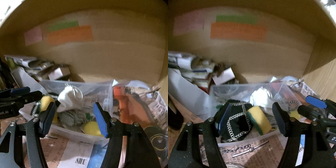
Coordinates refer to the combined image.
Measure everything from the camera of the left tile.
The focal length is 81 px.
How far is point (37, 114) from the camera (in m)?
0.208
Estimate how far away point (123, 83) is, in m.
0.300
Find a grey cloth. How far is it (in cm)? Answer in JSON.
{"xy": [71, 118], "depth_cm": 18.0}
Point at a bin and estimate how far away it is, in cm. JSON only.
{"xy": [76, 135], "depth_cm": 12.9}
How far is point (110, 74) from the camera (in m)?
0.311
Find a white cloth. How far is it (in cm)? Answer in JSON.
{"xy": [69, 99], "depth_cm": 19.1}
